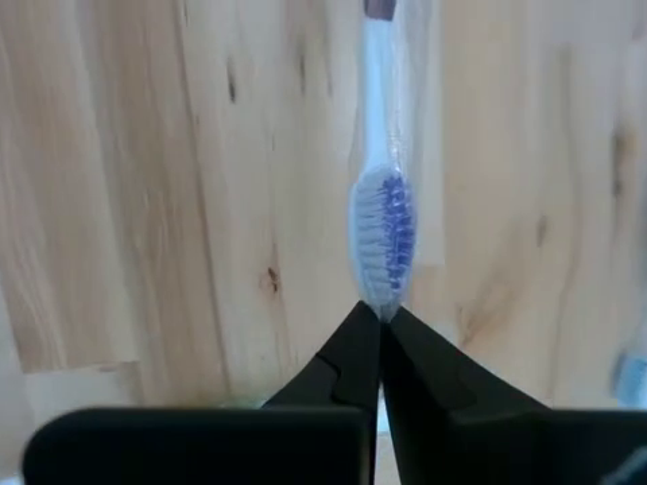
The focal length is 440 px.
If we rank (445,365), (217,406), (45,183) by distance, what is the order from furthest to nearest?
(217,406) > (45,183) > (445,365)

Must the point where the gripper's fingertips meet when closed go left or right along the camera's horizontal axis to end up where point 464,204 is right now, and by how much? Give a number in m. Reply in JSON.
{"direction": "right", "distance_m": 0.045}

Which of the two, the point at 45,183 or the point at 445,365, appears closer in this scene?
the point at 445,365

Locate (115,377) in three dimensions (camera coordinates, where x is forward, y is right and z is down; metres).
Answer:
(0.180, -0.085, 0.055)

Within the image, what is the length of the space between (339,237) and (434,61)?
7.9 cm

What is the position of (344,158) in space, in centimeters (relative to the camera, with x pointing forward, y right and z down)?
(17.3, 0.8, -3.3)

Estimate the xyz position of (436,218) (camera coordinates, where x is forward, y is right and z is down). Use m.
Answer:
(0.182, 0.047, -0.010)

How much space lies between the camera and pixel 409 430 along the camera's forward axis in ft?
0.246

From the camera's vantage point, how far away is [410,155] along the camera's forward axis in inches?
6.92

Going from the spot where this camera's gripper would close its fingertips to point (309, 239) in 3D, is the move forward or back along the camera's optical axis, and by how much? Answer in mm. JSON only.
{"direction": "forward", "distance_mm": 69}

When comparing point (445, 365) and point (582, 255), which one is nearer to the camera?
point (445, 365)

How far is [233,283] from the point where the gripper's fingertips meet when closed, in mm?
86

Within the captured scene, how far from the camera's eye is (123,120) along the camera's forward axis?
16.2 cm

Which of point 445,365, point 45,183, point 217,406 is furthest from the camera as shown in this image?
point 217,406

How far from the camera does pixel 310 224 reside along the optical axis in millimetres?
177

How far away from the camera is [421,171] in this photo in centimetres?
17.8

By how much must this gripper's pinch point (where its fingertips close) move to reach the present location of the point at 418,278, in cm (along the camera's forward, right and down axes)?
(7.8, 2.7, -0.4)

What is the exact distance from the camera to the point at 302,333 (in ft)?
0.608

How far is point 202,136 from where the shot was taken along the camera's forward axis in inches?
6.53

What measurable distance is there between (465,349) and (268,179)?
0.379 ft

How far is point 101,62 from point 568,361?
0.235 metres

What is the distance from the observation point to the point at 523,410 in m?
0.055

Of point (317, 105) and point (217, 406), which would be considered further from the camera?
point (217, 406)

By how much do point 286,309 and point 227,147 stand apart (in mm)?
69

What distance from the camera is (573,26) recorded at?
0.173m

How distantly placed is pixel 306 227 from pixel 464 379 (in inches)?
4.67

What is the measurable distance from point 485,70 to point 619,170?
77 millimetres
